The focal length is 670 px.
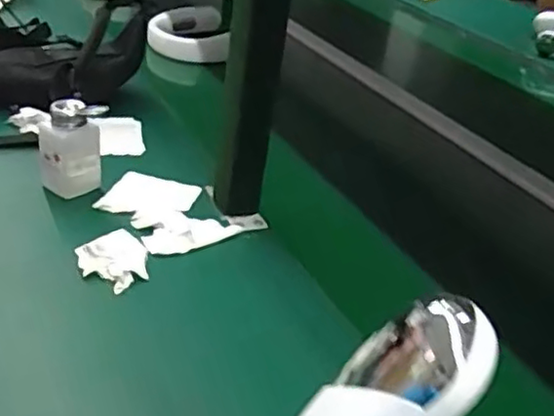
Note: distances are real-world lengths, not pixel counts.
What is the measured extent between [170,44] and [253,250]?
26.14 inches

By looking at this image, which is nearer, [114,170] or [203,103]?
[114,170]

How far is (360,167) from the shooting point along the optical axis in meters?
1.72

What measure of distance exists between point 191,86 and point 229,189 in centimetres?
57.0

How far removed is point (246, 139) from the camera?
0.74m

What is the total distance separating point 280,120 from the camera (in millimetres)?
1680

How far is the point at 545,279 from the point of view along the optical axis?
171.7 centimetres

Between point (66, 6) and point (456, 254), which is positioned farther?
point (456, 254)

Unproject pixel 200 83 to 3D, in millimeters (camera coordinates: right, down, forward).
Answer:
(-147, -238, 1266)

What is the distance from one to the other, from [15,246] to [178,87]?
668mm

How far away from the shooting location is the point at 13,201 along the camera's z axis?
0.72 metres

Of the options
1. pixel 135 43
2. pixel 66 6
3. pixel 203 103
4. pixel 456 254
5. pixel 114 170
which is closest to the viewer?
pixel 114 170

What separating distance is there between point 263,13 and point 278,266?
0.26m

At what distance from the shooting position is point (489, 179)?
167.3 centimetres

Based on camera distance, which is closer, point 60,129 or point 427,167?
point 60,129

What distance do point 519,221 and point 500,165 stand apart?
73.7cm

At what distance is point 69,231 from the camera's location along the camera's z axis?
704 mm

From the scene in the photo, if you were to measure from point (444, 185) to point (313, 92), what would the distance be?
407mm

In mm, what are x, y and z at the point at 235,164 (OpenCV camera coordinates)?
(-47, -49, 748)

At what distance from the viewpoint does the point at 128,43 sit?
3.176 feet

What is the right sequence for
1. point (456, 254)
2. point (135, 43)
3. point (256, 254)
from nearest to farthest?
1. point (256, 254)
2. point (135, 43)
3. point (456, 254)

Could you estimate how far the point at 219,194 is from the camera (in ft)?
2.50

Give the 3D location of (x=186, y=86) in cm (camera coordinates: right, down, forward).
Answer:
(-17.5, -23.4, 127.3)
